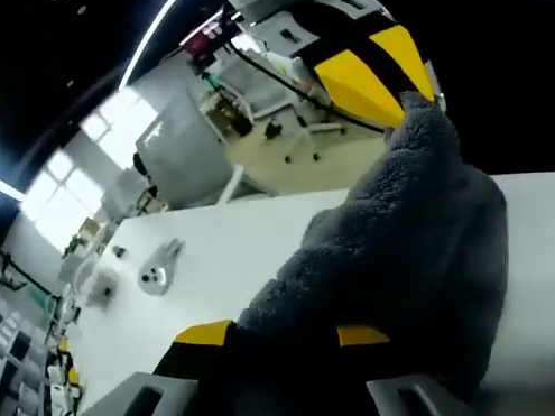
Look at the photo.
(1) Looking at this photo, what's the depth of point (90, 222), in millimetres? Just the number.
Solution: 2727
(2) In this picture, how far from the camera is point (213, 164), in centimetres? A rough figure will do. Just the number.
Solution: 78
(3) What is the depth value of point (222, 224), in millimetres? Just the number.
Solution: 417
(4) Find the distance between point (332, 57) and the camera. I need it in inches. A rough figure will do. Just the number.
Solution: 4
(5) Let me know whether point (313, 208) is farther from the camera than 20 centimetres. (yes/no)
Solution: yes
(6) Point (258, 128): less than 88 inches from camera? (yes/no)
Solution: no
